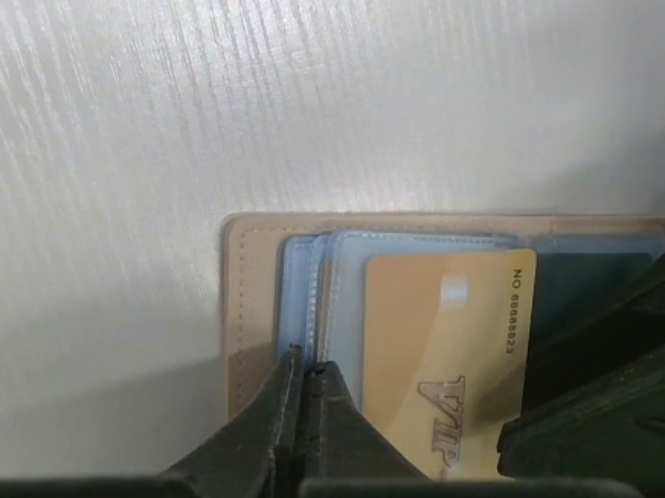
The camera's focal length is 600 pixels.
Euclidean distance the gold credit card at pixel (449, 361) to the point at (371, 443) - 3 in
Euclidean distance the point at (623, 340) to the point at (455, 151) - 3 in
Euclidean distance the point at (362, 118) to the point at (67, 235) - 3 in
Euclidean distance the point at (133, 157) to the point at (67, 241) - 1 in
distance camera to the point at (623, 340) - 7 in
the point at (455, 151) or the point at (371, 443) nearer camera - The point at (371, 443)
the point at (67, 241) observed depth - 5 in
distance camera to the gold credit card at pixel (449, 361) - 6 in
